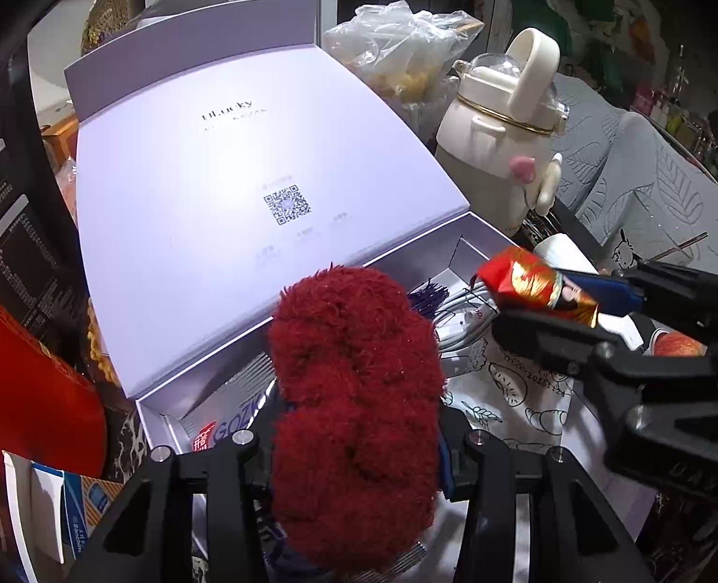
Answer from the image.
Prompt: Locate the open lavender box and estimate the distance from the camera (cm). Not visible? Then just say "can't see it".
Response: <480, 235>, 18cm

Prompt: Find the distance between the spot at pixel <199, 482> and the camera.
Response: about 6cm

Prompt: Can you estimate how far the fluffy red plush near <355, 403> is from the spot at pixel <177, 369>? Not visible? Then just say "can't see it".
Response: about 8cm

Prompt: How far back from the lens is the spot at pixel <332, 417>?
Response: about 7cm

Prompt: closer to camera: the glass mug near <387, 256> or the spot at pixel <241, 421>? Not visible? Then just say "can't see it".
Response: can't see it

